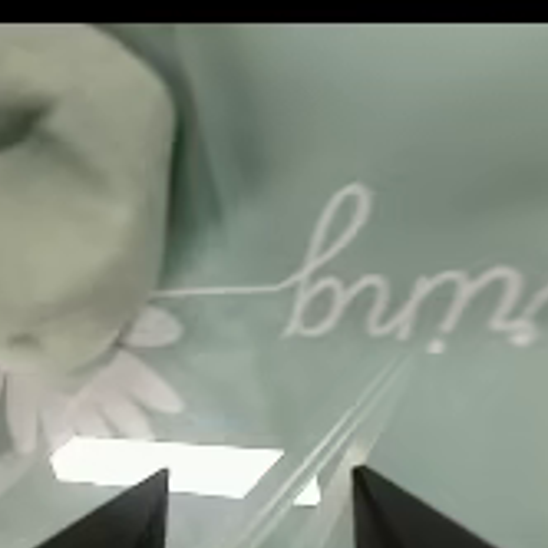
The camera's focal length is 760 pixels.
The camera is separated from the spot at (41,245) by 18.7 cm.
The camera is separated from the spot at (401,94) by 16.9 cm.
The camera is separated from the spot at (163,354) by 22.9 cm.
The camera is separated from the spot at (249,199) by 19.7 cm.
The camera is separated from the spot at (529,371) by 17.6 cm.
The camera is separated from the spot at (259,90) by 18.5 cm.
